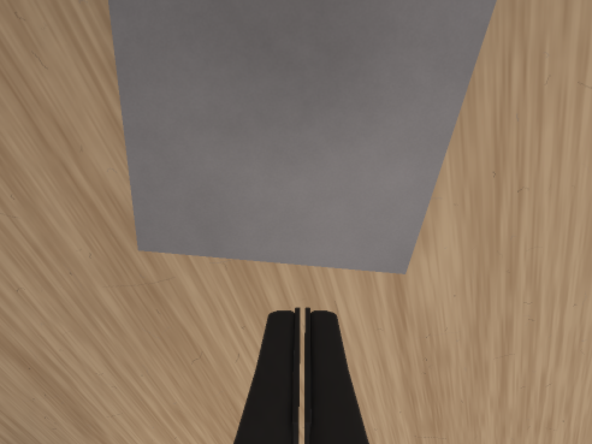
Of the tile at pixel (285, 101) and the surface at (74, 356), the one sitting further away is the surface at (74, 356).
The surface at (231, 359) lies at roughly 22 centimetres from the camera.
From the viewpoint of this photo, the surface at (82, 29) is 13 centimetres away.
Comparing the surface at (570, 282) with the surface at (486, 149), the nearer to the camera is the surface at (486, 149).
